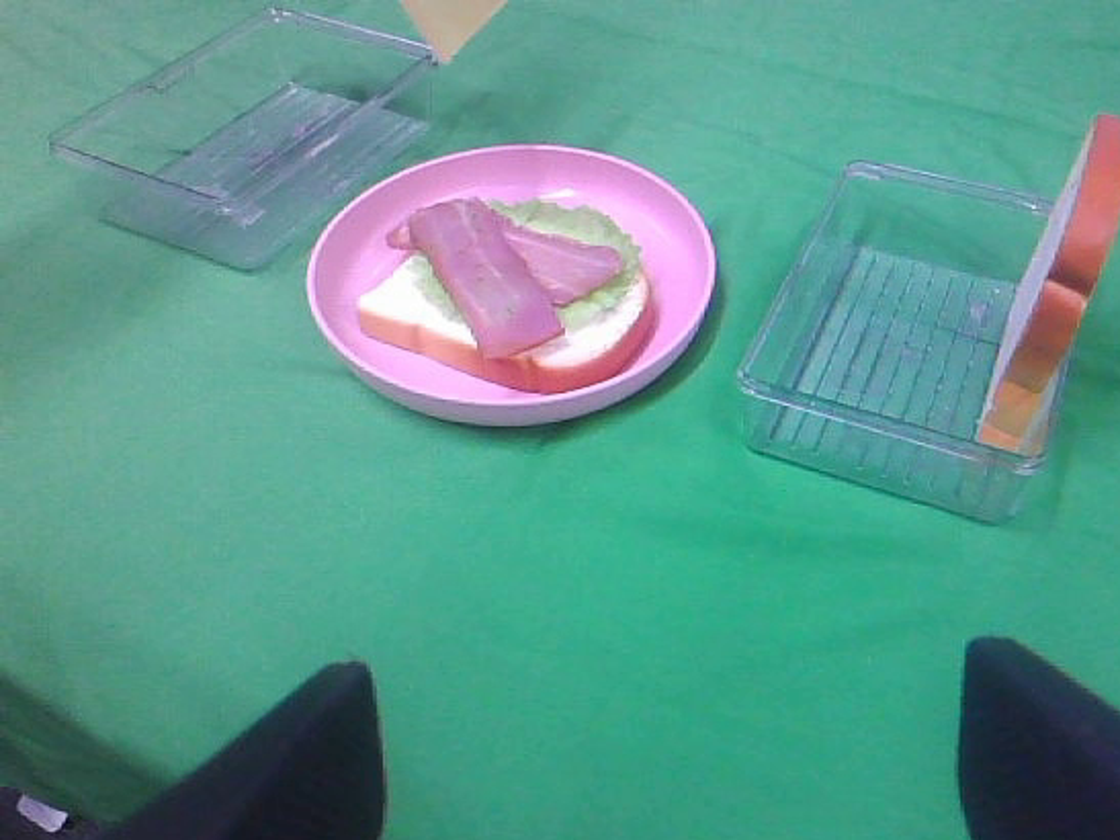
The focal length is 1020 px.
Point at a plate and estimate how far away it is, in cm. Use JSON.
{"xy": [353, 257], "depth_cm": 54.0}
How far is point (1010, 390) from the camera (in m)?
0.45
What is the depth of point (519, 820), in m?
0.36
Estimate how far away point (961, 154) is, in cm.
64.2
